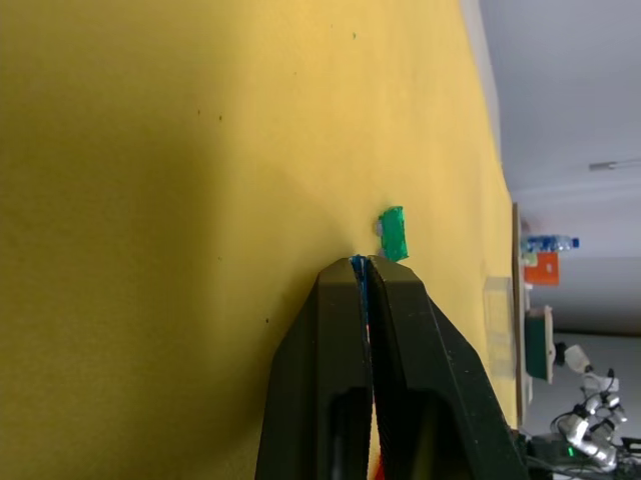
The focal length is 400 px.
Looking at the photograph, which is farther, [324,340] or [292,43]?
[292,43]

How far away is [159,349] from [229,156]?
0.04 m

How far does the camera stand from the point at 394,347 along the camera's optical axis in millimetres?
64

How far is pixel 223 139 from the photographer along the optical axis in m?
0.07

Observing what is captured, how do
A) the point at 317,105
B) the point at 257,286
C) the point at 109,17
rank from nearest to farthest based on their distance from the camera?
1. the point at 109,17
2. the point at 257,286
3. the point at 317,105

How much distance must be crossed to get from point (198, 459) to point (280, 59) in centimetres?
8.1

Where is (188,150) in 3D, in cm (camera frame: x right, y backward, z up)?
(-2.2, -6.6, 1.5)

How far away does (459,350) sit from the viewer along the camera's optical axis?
67mm

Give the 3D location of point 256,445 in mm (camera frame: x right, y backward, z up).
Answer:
(-12, -76, -40)

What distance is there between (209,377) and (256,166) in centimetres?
4.1

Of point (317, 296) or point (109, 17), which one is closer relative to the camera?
point (109, 17)

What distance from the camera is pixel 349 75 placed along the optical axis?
0.12 m

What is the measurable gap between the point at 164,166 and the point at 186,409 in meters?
0.04

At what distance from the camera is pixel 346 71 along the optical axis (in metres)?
0.11

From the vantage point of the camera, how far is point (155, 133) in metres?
0.06

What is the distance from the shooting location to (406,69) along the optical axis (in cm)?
16.4

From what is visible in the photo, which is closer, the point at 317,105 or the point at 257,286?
the point at 257,286

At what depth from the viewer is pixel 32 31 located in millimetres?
47

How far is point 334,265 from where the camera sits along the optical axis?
0.10m

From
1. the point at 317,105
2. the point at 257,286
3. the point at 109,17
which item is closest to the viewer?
the point at 109,17

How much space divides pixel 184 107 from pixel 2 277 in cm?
3.6

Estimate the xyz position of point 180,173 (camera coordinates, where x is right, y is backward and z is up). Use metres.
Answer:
(-0.023, -0.064, 0.011)

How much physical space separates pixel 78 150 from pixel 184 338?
3.2cm
